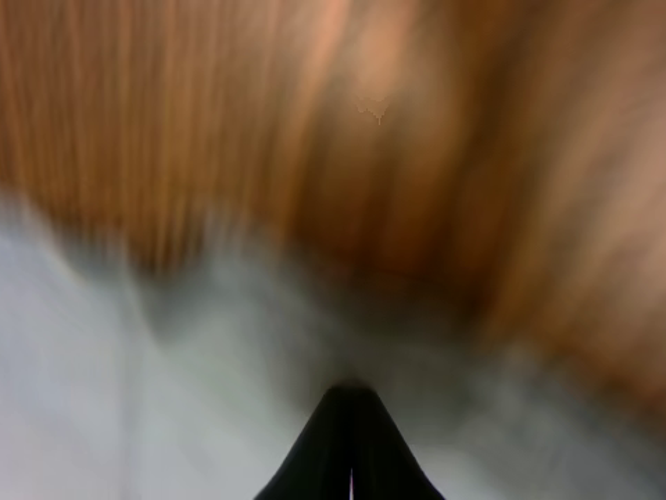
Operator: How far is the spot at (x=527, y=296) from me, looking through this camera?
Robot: Roughly 8.1 cm.
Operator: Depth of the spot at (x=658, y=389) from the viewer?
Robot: Roughly 8.3 cm.
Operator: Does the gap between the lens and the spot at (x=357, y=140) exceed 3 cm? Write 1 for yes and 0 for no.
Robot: 1
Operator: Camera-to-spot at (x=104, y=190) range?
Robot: Roughly 9.1 cm.
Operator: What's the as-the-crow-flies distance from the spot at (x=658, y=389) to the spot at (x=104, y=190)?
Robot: Roughly 11.5 cm.
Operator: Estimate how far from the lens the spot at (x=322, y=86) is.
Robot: Roughly 7.1 cm.
